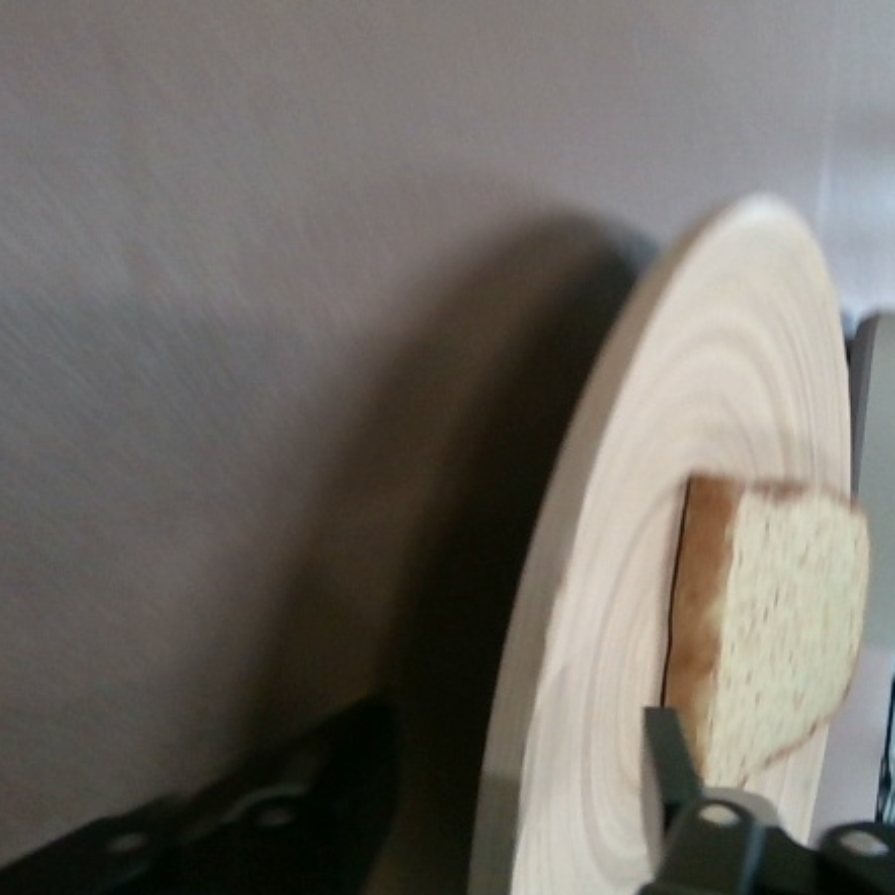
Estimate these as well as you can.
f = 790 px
Do you need to move left to be aligned with the bread @ (772, 557)? Answer in JSON.
Answer:
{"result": false}
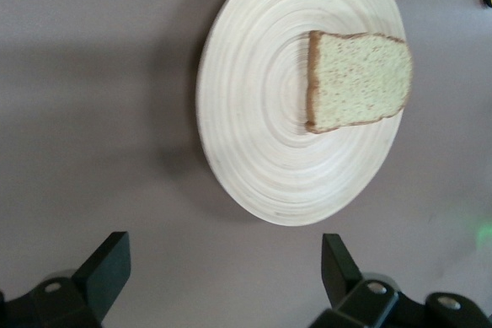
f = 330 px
Do you need to move left to be aligned with the plate @ (292, 176)? Answer in JSON.
Answer:
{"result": false}
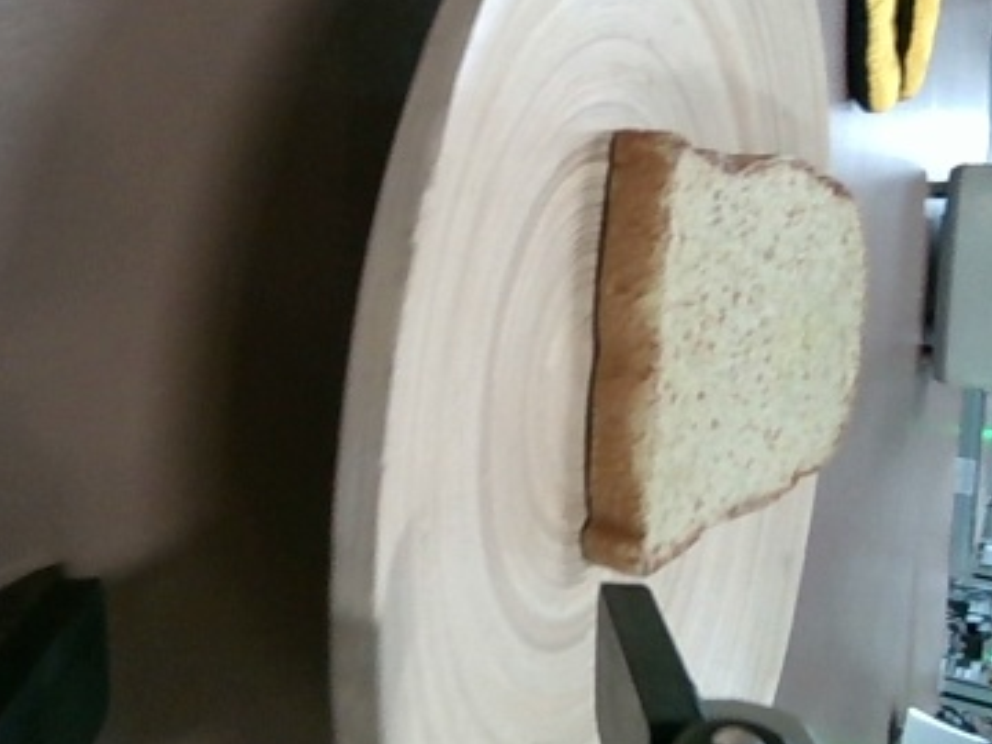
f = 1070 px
Do you need to move left to be aligned with the bread @ (734, 254)? Answer in JSON.
Answer:
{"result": false}
